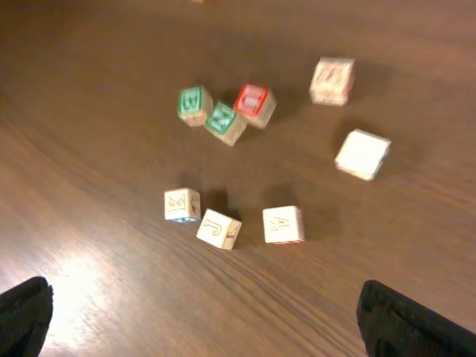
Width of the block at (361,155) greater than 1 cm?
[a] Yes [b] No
a
